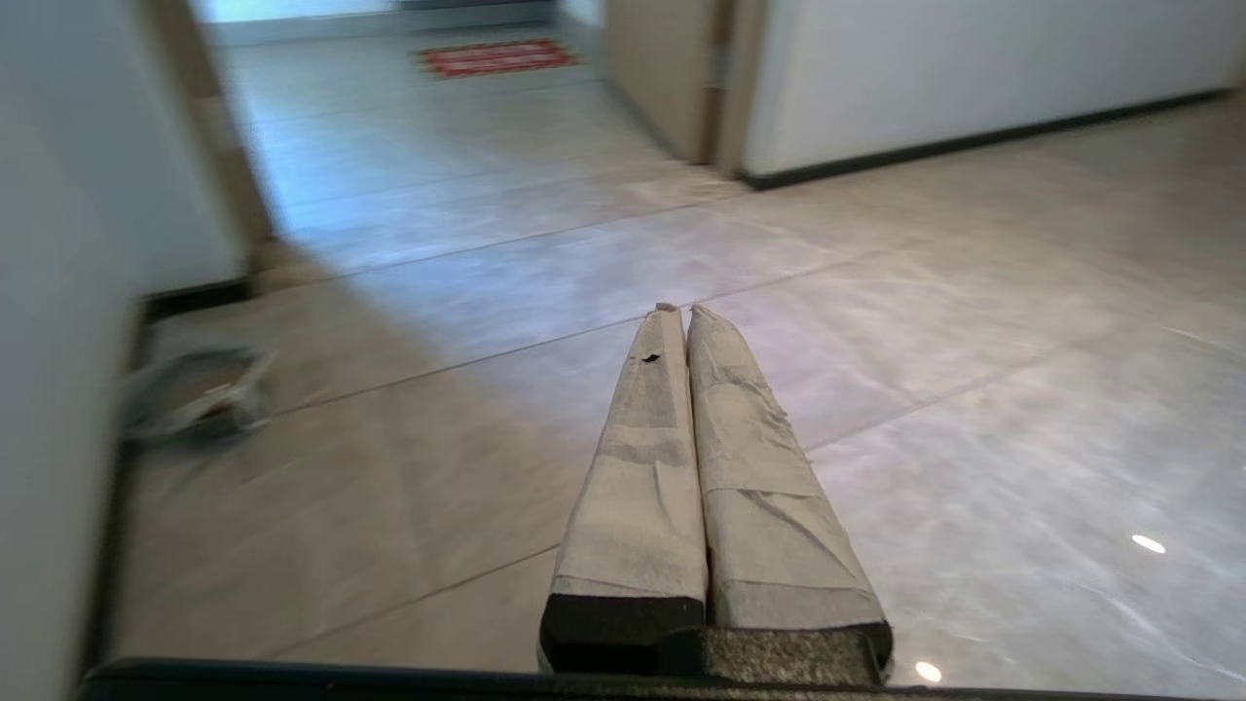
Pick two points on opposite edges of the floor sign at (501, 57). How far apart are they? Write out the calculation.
Actual span ≈ 60.7 cm
Edges: (421, 65), (570, 51)
Span in the image = √((570 − 421)² + (65 − 51)²) = 150 px
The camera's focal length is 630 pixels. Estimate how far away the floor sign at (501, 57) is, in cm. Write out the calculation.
Distance = focal length × actual span / span in the image = 630 × 60.7 / 150 = 254.9 cm
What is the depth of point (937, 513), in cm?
91.4
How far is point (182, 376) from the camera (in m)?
0.955
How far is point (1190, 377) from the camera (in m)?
1.162
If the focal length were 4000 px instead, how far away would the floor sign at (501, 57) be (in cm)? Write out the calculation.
Distance = focal length × actual span / span in the image = 4000 × 60.7 / 150 = 1618.7 cm
